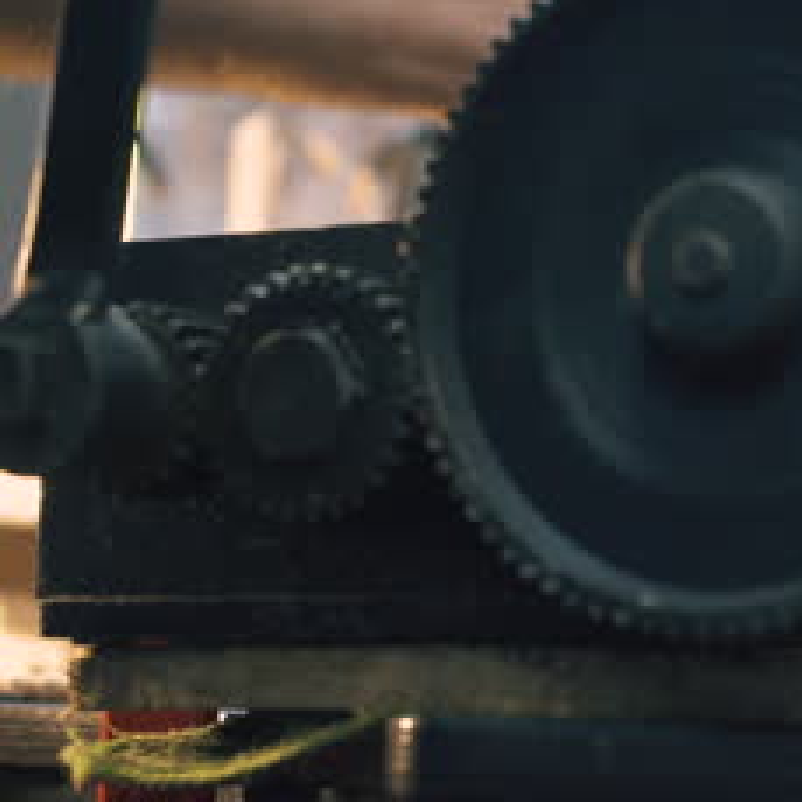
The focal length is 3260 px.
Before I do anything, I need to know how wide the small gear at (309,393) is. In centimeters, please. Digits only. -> 7.0
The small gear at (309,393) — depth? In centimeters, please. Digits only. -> 89.9
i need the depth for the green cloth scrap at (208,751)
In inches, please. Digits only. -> 37.9
